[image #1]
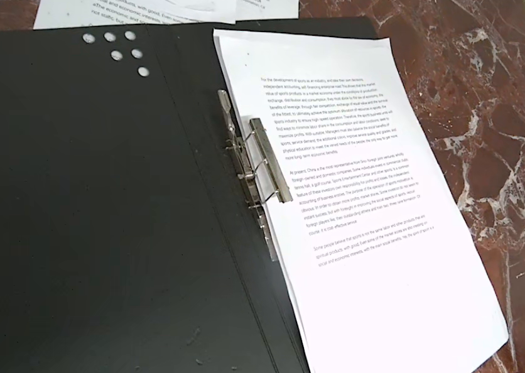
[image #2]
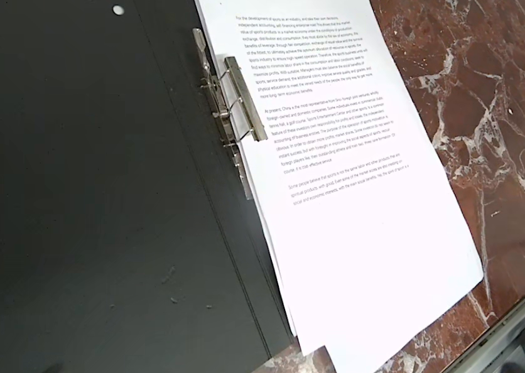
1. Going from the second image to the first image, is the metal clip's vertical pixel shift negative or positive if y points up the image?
negative
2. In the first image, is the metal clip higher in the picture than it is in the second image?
no
